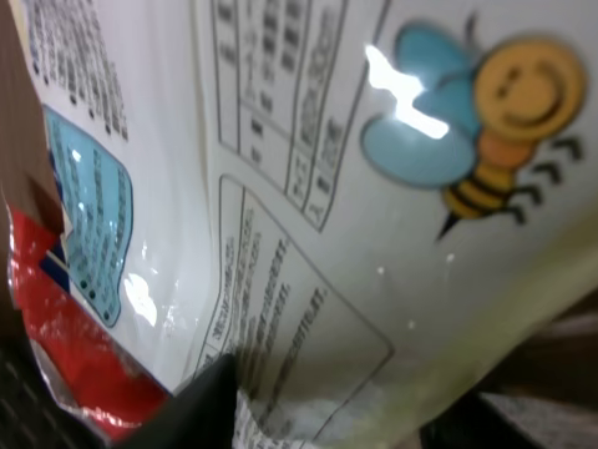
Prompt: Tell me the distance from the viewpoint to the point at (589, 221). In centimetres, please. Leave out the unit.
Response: 5.0

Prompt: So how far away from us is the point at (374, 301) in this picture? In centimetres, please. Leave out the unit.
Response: 7.0

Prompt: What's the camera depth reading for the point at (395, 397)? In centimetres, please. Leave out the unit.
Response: 7.9

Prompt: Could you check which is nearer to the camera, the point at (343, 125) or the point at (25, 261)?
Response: point at (343, 125)

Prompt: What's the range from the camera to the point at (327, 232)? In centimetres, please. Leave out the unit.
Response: 7.0

